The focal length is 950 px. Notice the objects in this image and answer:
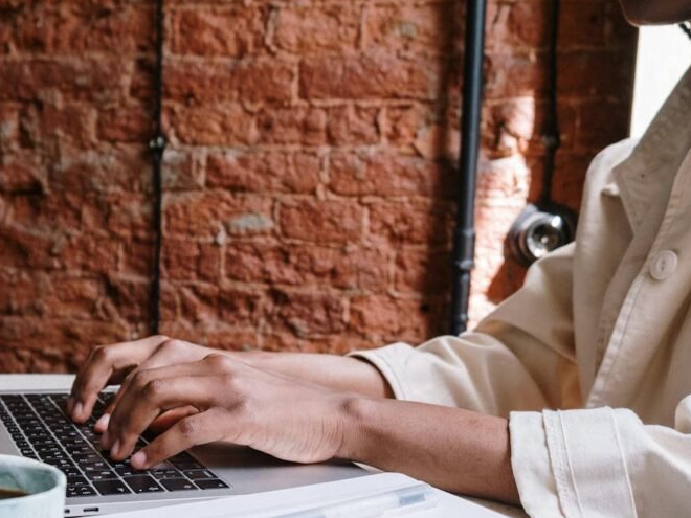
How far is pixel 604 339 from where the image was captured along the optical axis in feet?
3.44

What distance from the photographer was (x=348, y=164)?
185 cm

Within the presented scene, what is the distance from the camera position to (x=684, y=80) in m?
1.18

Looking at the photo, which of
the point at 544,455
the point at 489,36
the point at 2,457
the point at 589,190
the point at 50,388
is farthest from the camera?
the point at 489,36

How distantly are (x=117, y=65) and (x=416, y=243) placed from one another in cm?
70

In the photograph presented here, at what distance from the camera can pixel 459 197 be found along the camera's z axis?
5.92ft

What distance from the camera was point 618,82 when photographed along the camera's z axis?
1.80m

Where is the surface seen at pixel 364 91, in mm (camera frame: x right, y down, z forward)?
(35, -321, 1834)

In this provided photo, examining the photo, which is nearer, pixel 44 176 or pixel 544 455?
pixel 544 455

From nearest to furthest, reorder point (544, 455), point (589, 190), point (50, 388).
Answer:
point (544, 455) < point (50, 388) < point (589, 190)

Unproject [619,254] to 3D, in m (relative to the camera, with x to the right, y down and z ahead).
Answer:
(0.31, 0.00, 1.15)

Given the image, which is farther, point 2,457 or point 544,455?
point 544,455

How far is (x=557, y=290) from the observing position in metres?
1.20

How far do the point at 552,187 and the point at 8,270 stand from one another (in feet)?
3.69

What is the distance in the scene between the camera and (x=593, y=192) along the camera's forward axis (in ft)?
3.89

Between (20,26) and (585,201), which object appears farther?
(20,26)

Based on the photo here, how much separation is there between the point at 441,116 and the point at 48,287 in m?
0.88

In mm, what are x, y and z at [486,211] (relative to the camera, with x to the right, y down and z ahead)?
(261, -88, 1826)

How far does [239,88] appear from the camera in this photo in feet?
6.11

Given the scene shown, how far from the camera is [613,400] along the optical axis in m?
0.99

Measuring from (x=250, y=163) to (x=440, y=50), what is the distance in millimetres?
420

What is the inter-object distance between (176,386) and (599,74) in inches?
51.0

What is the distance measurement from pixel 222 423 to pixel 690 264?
1.64ft
